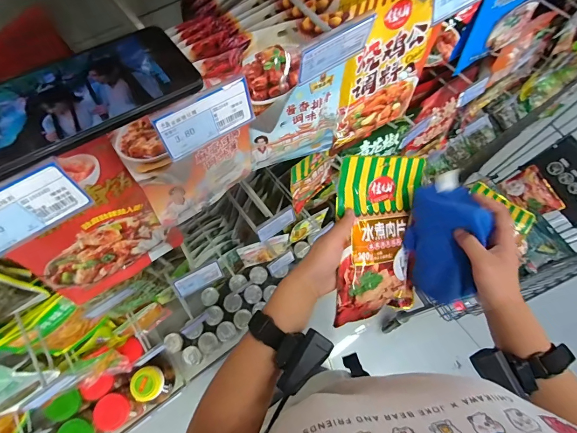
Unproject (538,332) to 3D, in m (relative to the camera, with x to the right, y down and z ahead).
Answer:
(0.292, 0.136, 0.384)

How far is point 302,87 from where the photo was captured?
402 millimetres

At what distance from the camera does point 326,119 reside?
1.511ft

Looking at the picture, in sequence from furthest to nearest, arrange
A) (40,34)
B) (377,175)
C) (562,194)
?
(562,194), (377,175), (40,34)

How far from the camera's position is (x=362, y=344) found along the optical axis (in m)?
1.428

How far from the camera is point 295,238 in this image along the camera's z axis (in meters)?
1.120

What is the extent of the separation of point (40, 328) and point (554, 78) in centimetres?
239.9

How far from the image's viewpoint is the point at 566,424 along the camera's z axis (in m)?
0.242

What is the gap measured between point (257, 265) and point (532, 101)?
5.368 ft

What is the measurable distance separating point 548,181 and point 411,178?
0.865 meters

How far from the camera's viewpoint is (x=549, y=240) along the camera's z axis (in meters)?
1.067

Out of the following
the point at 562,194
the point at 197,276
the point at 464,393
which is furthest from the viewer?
the point at 562,194

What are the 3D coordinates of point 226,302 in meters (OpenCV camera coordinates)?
(-0.218, 0.303, 1.152)

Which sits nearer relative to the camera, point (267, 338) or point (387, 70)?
point (267, 338)

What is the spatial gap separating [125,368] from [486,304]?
1053 mm

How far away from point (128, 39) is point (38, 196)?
141 mm

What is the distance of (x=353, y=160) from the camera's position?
0.398 meters

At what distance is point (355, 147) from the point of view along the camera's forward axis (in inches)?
31.12

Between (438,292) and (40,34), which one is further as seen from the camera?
(438,292)

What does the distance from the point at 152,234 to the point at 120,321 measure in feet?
2.438

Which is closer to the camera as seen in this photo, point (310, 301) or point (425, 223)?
point (310, 301)

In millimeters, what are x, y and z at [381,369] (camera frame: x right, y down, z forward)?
(320, 528, 1126)

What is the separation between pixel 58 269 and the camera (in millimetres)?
376
